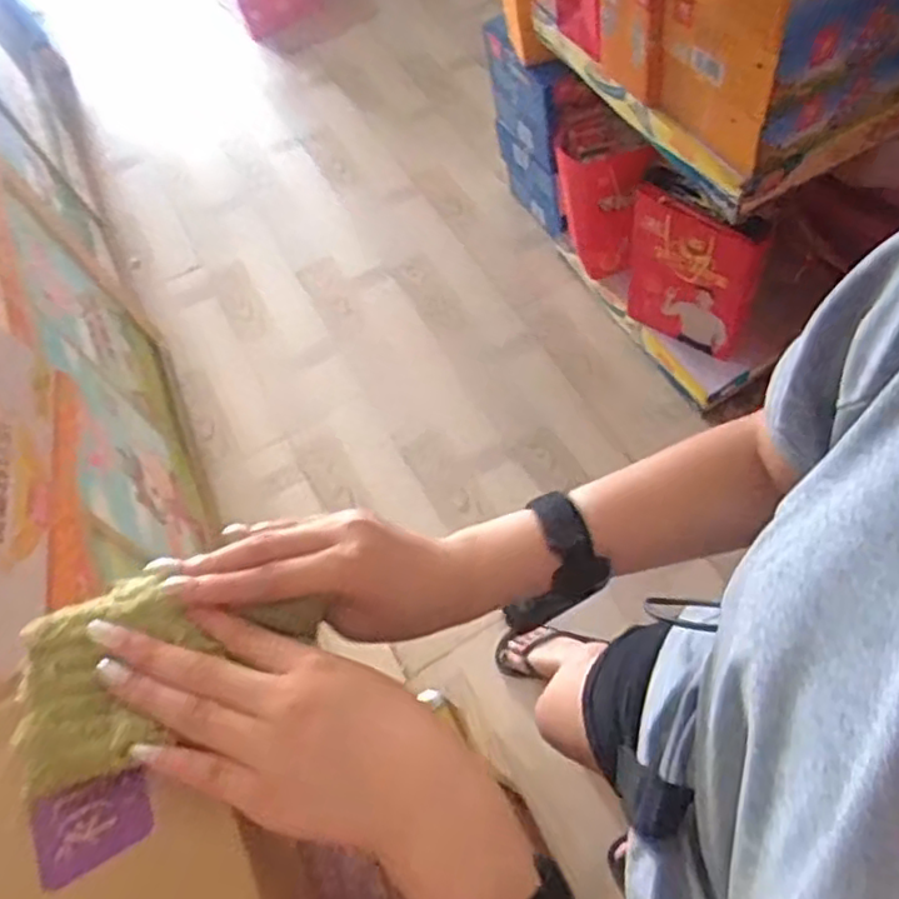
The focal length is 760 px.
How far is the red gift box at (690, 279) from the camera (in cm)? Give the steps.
Edges: (629, 241), (756, 295)
Physical span ≈ 26.5 cm
Span in pixels = √((756 − 629)² + (295 − 241)²) = 138 px
Distance = focal length × physical span ÷ span in pixels = 760 × 26.5 ÷ 138 = 145.9 cm
